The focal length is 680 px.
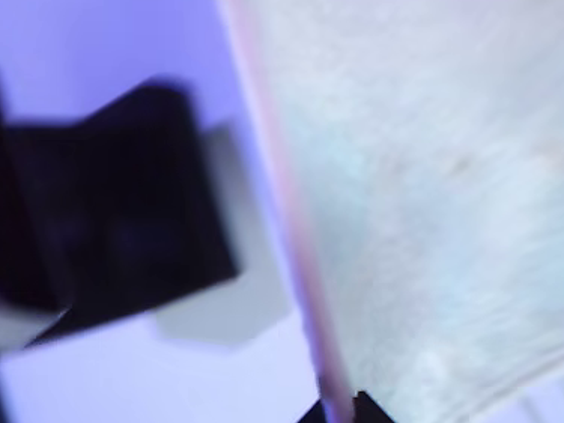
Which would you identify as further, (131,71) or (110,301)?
(131,71)

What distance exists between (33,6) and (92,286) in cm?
14.8

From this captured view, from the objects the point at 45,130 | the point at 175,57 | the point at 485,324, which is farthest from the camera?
the point at 175,57

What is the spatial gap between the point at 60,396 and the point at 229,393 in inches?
4.24

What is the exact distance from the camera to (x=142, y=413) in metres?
0.326

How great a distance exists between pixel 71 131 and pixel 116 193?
0.028 meters

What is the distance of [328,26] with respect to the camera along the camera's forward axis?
0.211m

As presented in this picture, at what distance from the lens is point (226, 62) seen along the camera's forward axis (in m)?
0.280

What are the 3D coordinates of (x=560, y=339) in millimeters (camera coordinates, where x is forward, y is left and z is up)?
(202, -86, -39)

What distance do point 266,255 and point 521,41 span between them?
129 mm

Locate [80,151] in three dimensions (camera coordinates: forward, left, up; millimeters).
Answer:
(263, 74, 22)

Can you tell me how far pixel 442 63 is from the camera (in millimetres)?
205

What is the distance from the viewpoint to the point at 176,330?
0.310 metres

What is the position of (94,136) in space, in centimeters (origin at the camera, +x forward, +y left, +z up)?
(27.0, 7.1, 2.8)

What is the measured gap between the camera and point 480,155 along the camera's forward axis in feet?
0.665

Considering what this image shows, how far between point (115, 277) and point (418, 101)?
136 mm

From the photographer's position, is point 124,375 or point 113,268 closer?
point 113,268

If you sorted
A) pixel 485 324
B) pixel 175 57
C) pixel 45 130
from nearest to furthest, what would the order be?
pixel 485 324 → pixel 45 130 → pixel 175 57

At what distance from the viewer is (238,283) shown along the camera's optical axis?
0.289m

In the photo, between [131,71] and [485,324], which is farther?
[131,71]

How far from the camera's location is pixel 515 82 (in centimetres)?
20.3

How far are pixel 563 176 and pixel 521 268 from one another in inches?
1.20

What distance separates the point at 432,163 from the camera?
20.3 cm
